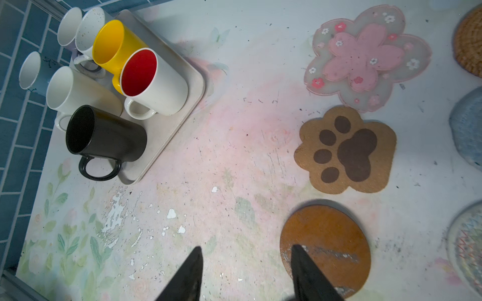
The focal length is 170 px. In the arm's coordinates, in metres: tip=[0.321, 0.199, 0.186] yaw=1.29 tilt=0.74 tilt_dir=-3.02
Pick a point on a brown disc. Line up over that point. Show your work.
Brown disc: pixel (318, 227)
Going straight down, the gripper lands at: (282, 215)
Offset right in the image ≈ 0.050 m
Offset up in the image ≈ -0.011 m
Image right, in the arm's axes = (cos(yaw), sin(yaw)) = (cos(1.29), sin(1.29)) = (0.277, 0.961)
Image up, in the arm's axes = (-sin(yaw), cos(yaw)) = (-0.961, 0.277)
Move = offset right × image right + offset up × image up = 0.050 × (0.277, 0.961) + (-0.011) × (-0.961, 0.277) = (0.024, 0.045) m
Target = tip + move = (0.321, 0.199) + (0.024, 0.045) = (0.345, 0.244) m
Length of the move = √(0.024² + 0.045²) = 0.051 m
Lined up before the move (within 0.02 m)? 0.051 ≥ 0.02, so no
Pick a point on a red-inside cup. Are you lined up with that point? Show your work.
Red-inside cup: pixel (141, 66)
Going straight down, the gripper lands at: (282, 215)
Offset right in the image ≈ -0.232 m
Offset up in the image ≈ 0.239 m
Image right, in the arm's axes = (cos(yaw), sin(yaw)) = (cos(1.29), sin(1.29)) = (0.277, 0.961)
Image up, in the arm's axes = (-sin(yaw), cos(yaw)) = (-0.961, 0.277)
Move = offset right × image right + offset up × image up = -0.232 × (0.277, 0.961) + 0.239 × (-0.961, 0.277) = (-0.294, -0.157) m
Target = tip + move = (0.321, 0.199) + (-0.294, -0.157) = (0.027, 0.042) m
Length of the move = √((-0.294)² + (-0.157)²) = 0.333 m
Lined up (within 0.02 m)? 0.333 ≥ 0.02, so no
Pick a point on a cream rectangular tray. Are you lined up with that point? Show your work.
Cream rectangular tray: pixel (161, 127)
Going straight down, the gripper lands at: (282, 215)
Offset right in the image ≈ -0.251 m
Offset up in the image ≈ 0.159 m
Image right, in the arm's axes = (cos(yaw), sin(yaw)) = (cos(1.29), sin(1.29)) = (0.277, 0.961)
Image up, in the arm's axes = (-sin(yaw), cos(yaw)) = (-0.961, 0.277)
Move = offset right × image right + offset up × image up = -0.251 × (0.277, 0.961) + 0.159 × (-0.961, 0.277) = (-0.222, -0.197) m
Target = tip + move = (0.321, 0.199) + (-0.222, -0.197) = (0.099, 0.002) m
Length of the move = √((-0.222)² + (-0.197)²) = 0.297 m
Lined up (within 0.02 m)? 0.297 ≥ 0.02, so no
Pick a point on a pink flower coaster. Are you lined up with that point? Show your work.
Pink flower coaster: pixel (369, 57)
Going straight down, the gripper lands at: (282, 215)
Offset right in the image ≈ 0.136 m
Offset up in the image ≈ 0.219 m
Image right, in the arm's axes = (cos(yaw), sin(yaw)) = (cos(1.29), sin(1.29)) = (0.277, 0.961)
Image up, in the arm's axes = (-sin(yaw), cos(yaw)) = (-0.961, 0.277)
Move = offset right × image right + offset up × image up = 0.136 × (0.277, 0.961) + 0.219 × (-0.961, 0.277) = (-0.173, 0.191) m
Target = tip + move = (0.321, 0.199) + (-0.173, 0.191) = (0.148, 0.390) m
Length of the move = √((-0.173)² + 0.191²) = 0.258 m
Lined up (within 0.02 m)? 0.258 ≥ 0.02, so no
